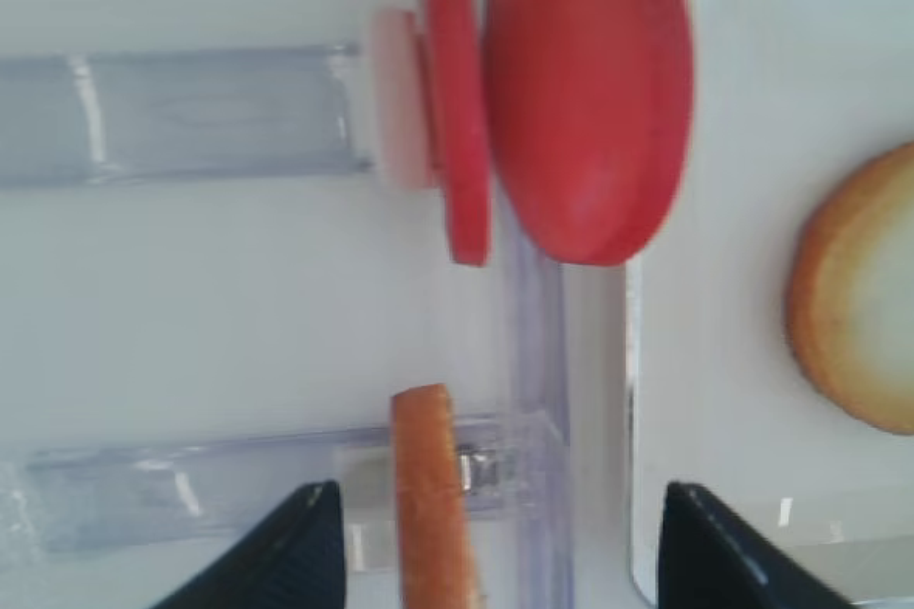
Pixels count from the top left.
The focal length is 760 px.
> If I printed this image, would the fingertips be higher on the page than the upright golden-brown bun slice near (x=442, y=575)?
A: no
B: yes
B
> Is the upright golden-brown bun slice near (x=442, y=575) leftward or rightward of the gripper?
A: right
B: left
B
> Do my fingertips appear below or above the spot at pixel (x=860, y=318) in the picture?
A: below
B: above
A
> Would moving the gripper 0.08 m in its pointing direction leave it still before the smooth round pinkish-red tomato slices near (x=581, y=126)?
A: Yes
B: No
B
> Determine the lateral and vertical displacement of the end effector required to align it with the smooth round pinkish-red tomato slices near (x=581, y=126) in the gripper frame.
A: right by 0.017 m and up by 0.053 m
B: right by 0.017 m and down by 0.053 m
A
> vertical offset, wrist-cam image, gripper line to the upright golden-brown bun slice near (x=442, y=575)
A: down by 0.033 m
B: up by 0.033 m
A
